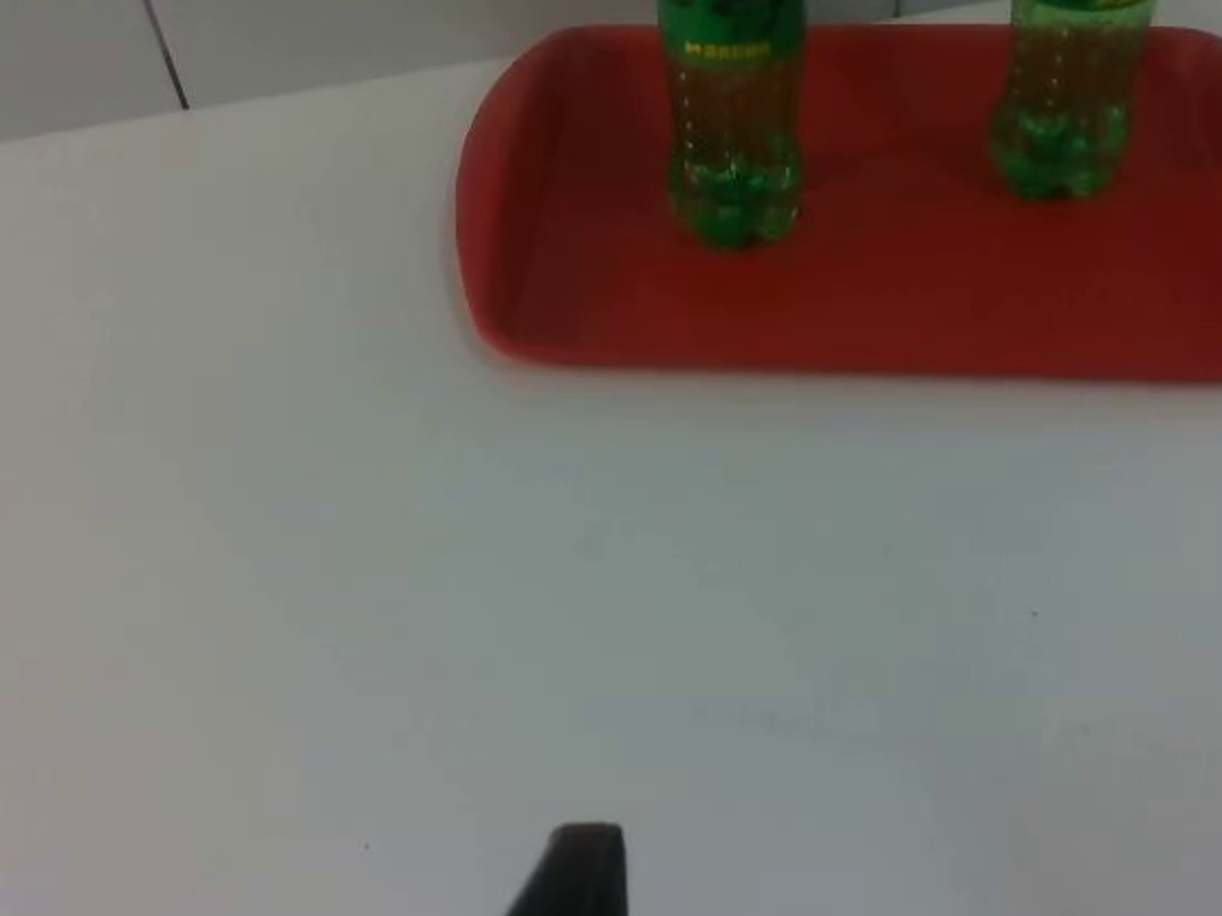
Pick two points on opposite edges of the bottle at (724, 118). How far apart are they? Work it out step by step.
Real size ~ 5.4 cm
Opposite edges: (674, 118), (798, 118)
Apparent size = 798 - 674 = 124 px
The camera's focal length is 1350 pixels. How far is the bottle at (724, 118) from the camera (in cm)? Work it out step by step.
Depth = focal length * real size / apparent size = 1350 * 5.4 / 124 = 58.8 cm
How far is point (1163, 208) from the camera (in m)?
0.626
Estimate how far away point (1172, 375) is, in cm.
55.4
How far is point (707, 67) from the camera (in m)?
0.547
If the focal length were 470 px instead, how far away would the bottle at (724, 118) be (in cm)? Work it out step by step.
Depth = focal length * real size / apparent size = 470 * 5.4 / 124 = 20.5 cm
